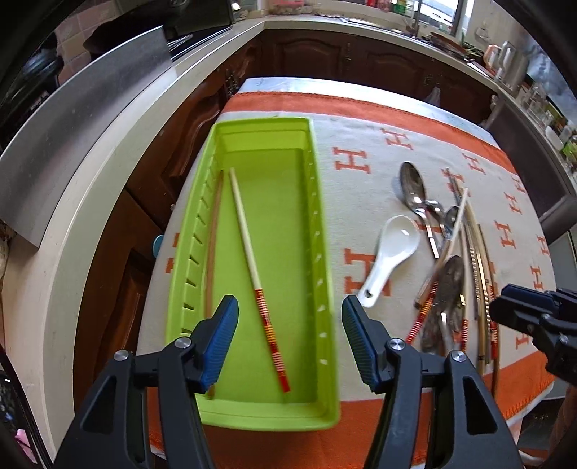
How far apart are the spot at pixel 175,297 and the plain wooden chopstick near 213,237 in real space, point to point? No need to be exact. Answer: roughly 3 in
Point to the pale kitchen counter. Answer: 108,169
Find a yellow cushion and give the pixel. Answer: yellow cushion not visible
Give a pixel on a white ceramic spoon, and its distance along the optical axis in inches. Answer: 391,252, 8 in
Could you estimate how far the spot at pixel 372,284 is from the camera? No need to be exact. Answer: roughly 7 in
